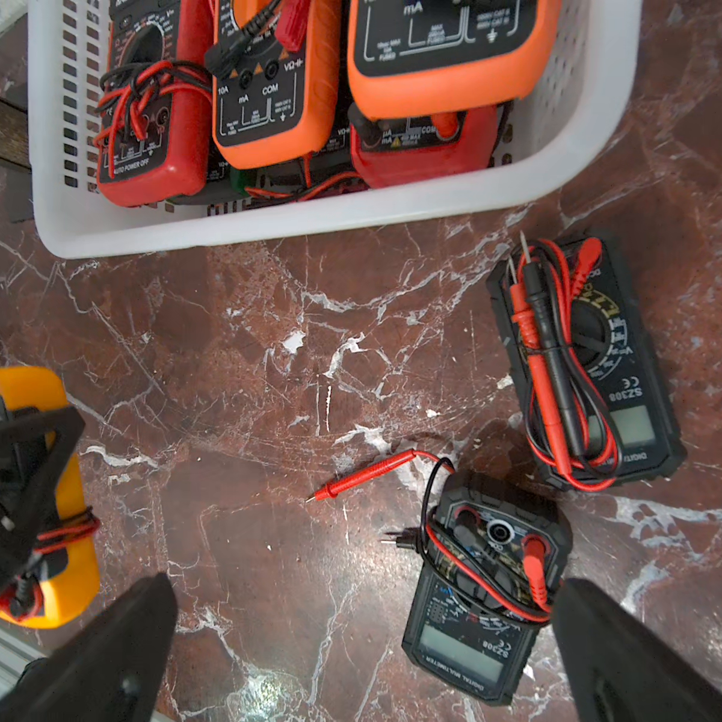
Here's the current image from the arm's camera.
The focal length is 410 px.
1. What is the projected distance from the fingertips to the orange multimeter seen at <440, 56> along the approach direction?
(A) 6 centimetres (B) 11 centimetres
B
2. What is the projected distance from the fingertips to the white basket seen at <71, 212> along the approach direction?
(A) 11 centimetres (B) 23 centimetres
B
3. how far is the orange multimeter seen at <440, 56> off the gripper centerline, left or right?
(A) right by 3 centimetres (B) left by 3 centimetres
A
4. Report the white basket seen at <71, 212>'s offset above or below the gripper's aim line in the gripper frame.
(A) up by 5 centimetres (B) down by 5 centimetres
A
